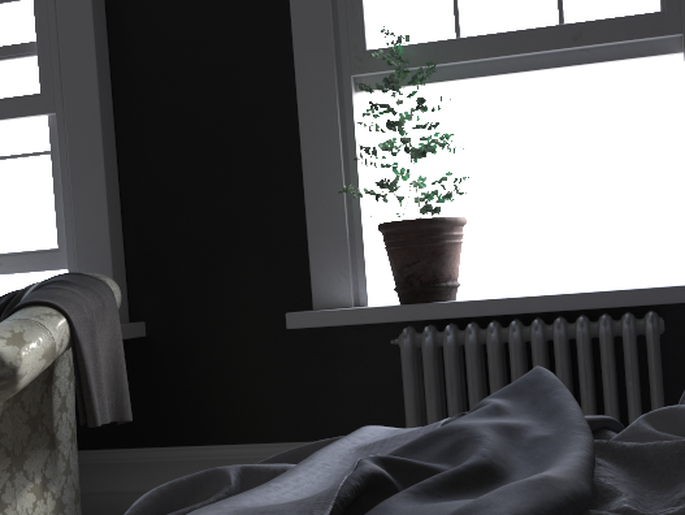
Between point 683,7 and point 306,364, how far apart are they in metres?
2.17

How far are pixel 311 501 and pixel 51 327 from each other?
2508 millimetres

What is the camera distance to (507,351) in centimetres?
488

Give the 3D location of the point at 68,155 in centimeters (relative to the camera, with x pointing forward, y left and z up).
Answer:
(527, 125, 46)

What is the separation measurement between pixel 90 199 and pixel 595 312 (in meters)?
2.30

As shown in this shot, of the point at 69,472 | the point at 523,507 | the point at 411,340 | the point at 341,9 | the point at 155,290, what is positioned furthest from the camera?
the point at 155,290

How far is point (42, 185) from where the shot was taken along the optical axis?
543 cm

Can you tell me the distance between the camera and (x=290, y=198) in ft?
16.9

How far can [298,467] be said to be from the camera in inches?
76.0

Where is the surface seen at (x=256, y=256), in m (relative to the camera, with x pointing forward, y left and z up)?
(5.18, 0.39, 0.00)

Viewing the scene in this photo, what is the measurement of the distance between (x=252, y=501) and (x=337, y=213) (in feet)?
10.9

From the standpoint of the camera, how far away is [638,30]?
4637 mm

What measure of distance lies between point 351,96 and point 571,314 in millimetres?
1307

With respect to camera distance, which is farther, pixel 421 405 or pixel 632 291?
pixel 421 405

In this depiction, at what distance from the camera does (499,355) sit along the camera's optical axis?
4.54m

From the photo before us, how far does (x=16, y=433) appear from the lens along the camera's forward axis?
393cm

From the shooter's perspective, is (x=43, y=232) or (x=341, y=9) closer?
(x=341, y=9)

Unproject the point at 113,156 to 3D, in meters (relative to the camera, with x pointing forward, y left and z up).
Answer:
(5.33, 1.05, 0.46)

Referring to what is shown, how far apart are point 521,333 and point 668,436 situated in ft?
8.59

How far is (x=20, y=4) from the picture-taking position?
540 centimetres

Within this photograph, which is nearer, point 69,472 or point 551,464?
point 551,464

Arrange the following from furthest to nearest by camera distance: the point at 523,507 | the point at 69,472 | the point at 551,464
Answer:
the point at 69,472 → the point at 551,464 → the point at 523,507

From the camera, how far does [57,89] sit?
532 cm
